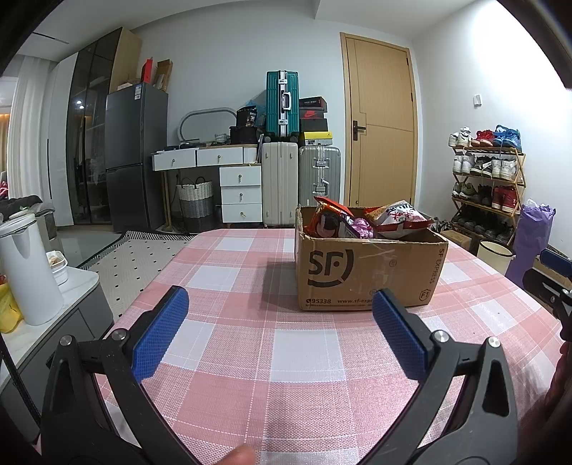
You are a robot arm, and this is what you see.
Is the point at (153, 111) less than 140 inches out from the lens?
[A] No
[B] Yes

[B] Yes

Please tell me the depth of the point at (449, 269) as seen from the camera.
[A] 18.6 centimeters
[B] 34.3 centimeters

[B] 34.3 centimeters

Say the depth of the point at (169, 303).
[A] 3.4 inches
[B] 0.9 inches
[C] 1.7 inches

[A] 3.4 inches

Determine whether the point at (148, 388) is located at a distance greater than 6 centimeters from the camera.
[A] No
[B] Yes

[B] Yes

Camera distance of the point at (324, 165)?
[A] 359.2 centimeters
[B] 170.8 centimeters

[B] 170.8 centimeters

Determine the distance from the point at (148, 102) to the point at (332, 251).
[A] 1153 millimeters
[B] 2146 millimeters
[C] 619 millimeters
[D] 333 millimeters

[B] 2146 millimeters

